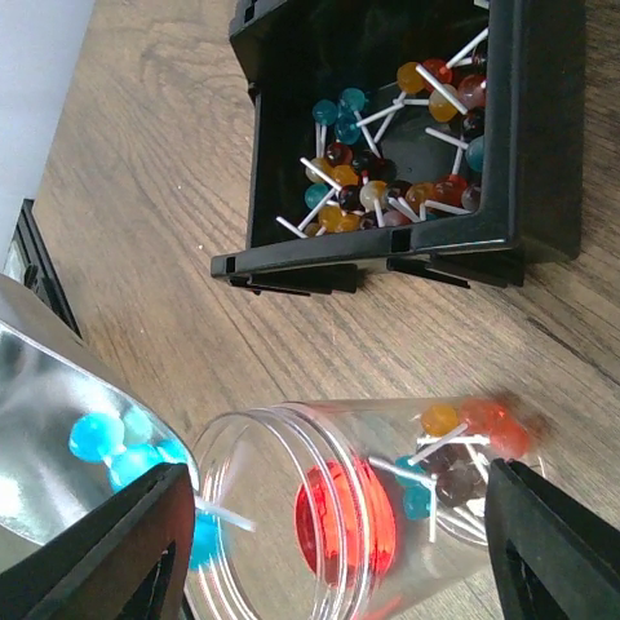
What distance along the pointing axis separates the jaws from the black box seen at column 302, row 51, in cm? 19.5
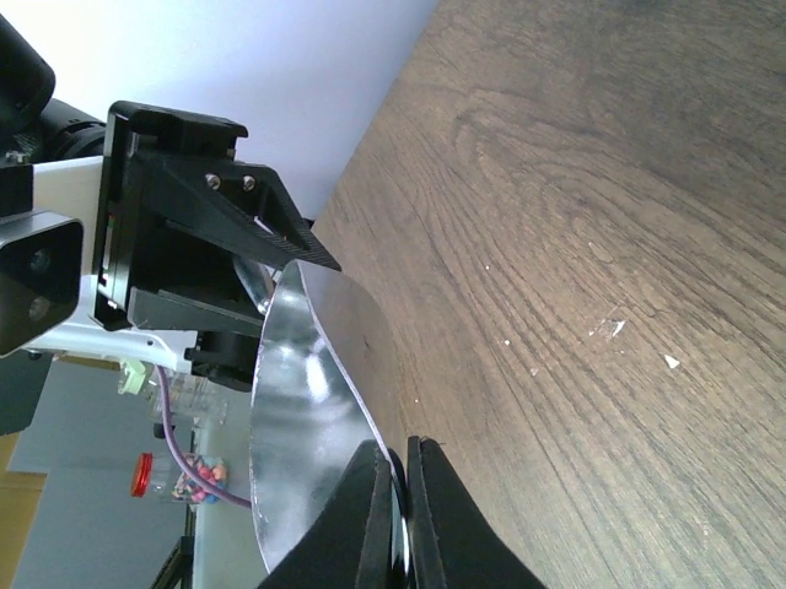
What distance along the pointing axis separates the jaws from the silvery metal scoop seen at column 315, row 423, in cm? 4.3
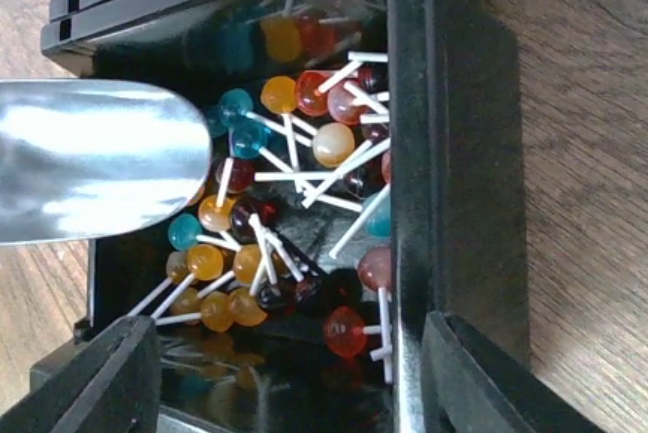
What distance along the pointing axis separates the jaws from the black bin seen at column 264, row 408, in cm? 3.1
